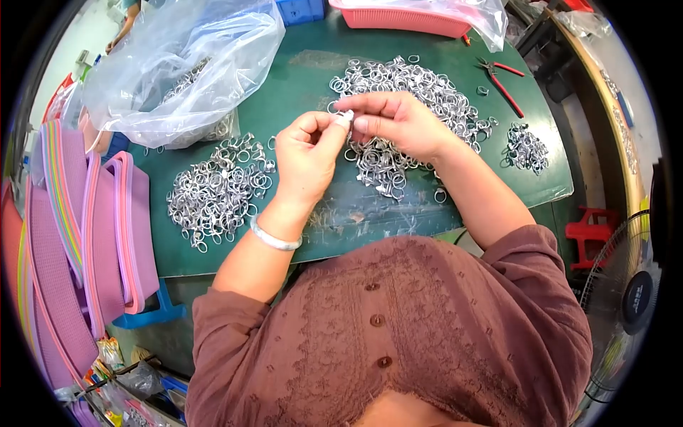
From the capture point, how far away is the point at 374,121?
0.211 m

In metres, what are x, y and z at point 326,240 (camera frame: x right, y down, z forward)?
(-0.010, 0.037, 0.300)

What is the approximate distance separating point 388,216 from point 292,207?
0.139 meters

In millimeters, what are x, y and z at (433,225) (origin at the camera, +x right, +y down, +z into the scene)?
(143, 17, 289)

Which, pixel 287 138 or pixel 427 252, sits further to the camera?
pixel 427 252

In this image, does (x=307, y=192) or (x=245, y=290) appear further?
(x=245, y=290)

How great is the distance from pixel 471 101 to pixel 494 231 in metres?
0.229

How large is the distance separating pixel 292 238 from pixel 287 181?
0.221 feet

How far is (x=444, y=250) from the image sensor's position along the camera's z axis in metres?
0.218

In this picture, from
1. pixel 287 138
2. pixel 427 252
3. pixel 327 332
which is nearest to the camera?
pixel 327 332

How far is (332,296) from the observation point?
211mm

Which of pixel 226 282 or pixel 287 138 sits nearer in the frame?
pixel 287 138

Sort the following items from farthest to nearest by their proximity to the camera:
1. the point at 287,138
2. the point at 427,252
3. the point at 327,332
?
the point at 427,252 > the point at 287,138 > the point at 327,332

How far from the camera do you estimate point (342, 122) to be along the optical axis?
21.1 cm

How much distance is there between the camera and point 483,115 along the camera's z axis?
282 millimetres

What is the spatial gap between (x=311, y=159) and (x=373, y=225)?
0.140 metres

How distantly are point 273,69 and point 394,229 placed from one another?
349 millimetres

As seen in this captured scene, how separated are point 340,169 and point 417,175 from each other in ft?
0.367

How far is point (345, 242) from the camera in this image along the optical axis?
29.7cm

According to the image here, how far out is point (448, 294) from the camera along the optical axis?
17.6cm

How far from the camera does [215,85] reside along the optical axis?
181mm

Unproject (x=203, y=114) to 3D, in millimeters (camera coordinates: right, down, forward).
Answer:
(-139, -105, 184)

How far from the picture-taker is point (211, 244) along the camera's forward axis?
1.023 feet
